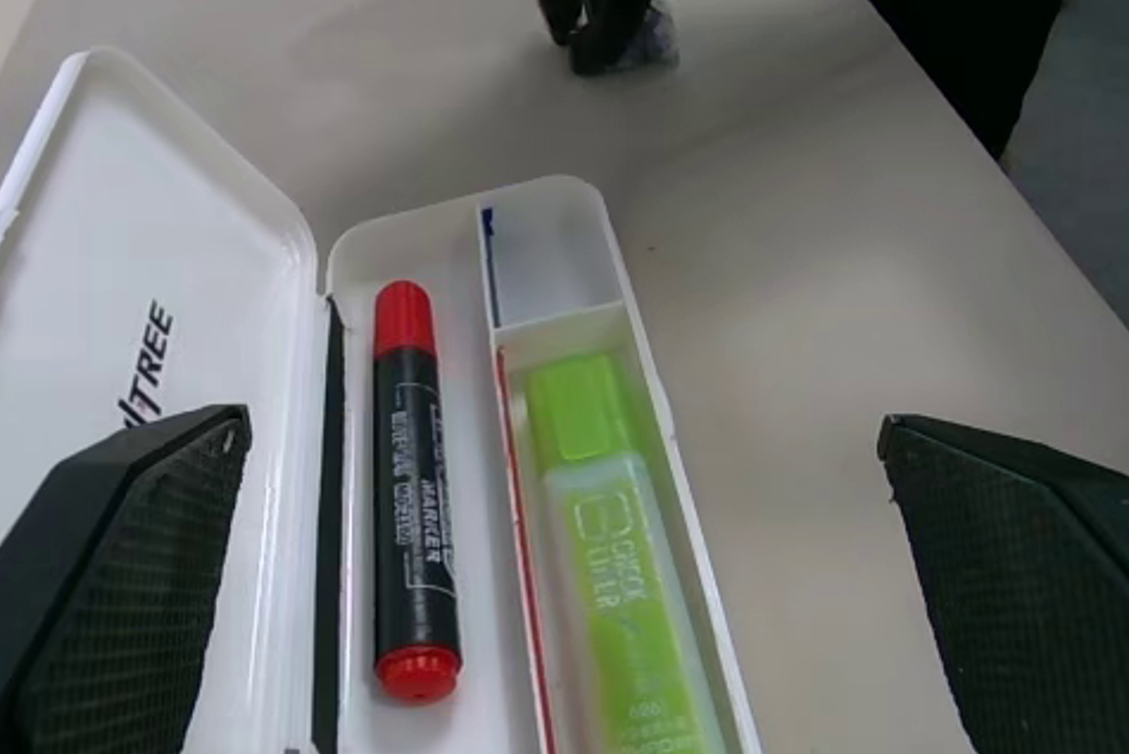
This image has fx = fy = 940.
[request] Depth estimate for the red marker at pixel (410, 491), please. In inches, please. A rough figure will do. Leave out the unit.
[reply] 9
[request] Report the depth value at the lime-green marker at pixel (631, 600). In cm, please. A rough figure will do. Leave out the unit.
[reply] 20
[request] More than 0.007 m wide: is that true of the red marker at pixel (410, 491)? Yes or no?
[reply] Yes.
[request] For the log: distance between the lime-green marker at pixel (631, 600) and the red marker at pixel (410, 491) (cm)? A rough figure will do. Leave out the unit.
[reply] 6
